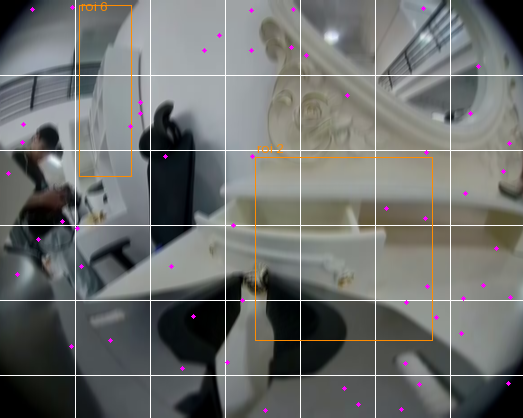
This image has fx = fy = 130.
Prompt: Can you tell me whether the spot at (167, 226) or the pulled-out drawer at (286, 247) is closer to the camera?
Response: pulled-out drawer at (286, 247)

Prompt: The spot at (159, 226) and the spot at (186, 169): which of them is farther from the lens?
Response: spot at (159, 226)

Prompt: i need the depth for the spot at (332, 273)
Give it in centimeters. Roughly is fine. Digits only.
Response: 10

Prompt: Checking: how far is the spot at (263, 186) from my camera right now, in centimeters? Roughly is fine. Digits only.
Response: 16

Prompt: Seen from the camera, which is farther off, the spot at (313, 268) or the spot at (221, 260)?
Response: spot at (221, 260)

